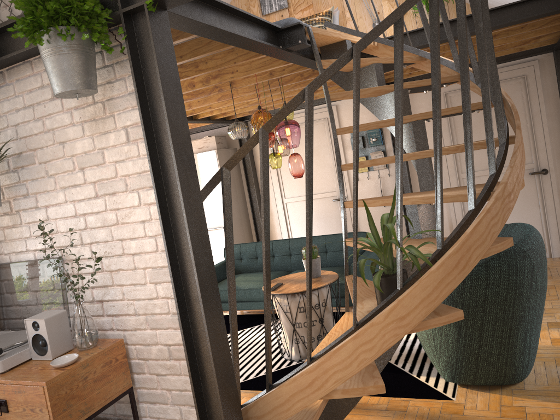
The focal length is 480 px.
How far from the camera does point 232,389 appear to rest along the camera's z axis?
6.79ft

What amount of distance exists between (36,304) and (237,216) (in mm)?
4648

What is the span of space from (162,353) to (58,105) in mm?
1257

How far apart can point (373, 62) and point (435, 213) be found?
1199 mm

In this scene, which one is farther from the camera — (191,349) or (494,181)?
(494,181)

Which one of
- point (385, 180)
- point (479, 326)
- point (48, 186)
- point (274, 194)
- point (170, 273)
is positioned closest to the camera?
point (170, 273)

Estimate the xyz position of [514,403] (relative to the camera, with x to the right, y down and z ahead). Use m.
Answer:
(1.39, 1.27, 2.87)

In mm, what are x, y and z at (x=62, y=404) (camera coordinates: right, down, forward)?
(-867, 857, 1932)

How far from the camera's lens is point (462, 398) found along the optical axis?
302 centimetres

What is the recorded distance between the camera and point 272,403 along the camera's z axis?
2126 millimetres

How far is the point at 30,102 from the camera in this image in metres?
2.38

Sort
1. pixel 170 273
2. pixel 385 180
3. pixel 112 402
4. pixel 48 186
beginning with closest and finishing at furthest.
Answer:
pixel 170 273 → pixel 112 402 → pixel 48 186 → pixel 385 180

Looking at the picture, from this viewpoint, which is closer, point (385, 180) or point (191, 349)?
point (191, 349)

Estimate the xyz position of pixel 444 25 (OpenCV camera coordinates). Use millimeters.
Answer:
(1123, -1120, 3310)

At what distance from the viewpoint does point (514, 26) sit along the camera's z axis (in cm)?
379

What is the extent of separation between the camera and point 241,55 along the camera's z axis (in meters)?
3.34

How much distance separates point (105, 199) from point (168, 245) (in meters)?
0.45

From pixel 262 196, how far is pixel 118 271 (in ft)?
2.59

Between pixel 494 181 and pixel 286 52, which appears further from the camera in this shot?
pixel 286 52

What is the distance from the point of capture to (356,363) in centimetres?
200

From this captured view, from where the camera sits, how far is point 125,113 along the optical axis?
2137 mm

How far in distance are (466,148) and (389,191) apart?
4.28 m

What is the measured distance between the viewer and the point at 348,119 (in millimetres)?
6566
